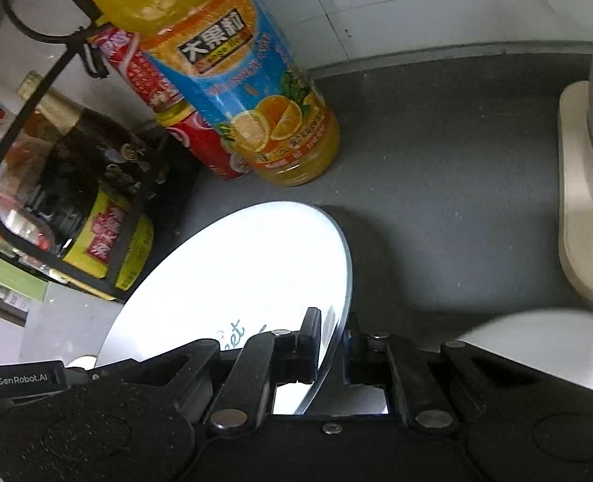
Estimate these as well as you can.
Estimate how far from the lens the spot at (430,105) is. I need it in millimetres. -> 253mm.
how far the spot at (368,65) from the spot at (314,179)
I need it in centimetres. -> 10.3cm.
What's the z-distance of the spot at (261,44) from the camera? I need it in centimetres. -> 18.3cm.
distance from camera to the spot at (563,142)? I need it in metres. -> 0.164m.
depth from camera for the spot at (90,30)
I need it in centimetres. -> 18.7cm.
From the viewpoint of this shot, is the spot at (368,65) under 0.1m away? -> No.
